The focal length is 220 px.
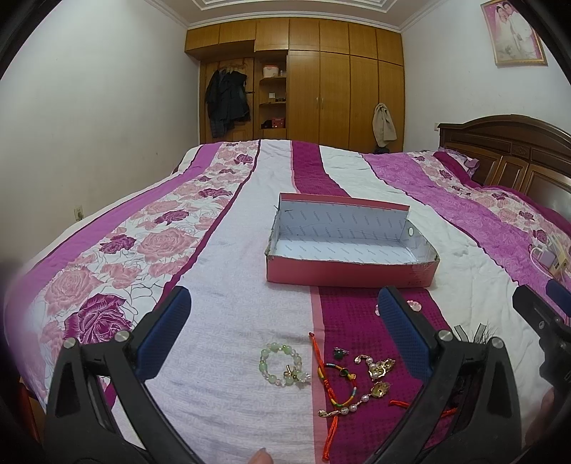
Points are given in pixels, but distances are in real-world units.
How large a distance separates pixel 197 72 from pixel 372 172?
3078 millimetres

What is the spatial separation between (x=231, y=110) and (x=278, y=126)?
2.395ft

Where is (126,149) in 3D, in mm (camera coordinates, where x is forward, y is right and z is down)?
(1507, -1384, -700)

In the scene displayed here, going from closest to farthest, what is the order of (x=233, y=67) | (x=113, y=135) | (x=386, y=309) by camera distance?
(x=386, y=309) < (x=113, y=135) < (x=233, y=67)

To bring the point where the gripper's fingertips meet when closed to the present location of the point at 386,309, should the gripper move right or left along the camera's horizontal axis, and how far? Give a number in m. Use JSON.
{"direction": "right", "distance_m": 0.053}

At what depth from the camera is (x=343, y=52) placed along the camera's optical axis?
2.014 m

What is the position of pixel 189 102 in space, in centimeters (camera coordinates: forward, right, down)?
(252.2, -128.4, -174.8)

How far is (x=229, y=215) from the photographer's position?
1.684 feet

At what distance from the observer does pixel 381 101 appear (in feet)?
7.407

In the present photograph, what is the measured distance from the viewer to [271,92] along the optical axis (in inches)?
105.67

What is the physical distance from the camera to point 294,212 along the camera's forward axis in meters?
0.421

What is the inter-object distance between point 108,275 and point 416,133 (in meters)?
2.914

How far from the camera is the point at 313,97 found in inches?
90.55

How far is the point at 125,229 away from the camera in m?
0.429

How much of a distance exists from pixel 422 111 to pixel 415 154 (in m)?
1.188

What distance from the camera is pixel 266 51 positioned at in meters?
2.113

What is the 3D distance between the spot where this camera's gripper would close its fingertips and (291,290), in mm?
164

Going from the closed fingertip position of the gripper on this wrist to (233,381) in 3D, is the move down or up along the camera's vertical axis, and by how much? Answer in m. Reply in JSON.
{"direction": "down", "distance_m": 0.109}

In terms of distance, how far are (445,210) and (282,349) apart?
0.742 metres

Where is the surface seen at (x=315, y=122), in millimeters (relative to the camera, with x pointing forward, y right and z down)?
(2436, 411, -1275)

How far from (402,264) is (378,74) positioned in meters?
2.928

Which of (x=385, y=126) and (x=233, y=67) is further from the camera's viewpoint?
(x=233, y=67)

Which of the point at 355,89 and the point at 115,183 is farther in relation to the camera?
the point at 355,89

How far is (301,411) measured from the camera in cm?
14.0

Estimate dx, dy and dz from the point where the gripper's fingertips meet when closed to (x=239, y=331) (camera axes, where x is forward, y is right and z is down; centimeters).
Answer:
(8.9, -4.5, 7.9)

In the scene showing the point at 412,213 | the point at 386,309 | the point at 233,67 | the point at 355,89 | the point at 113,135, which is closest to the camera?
the point at 386,309

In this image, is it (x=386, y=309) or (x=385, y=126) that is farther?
(x=385, y=126)
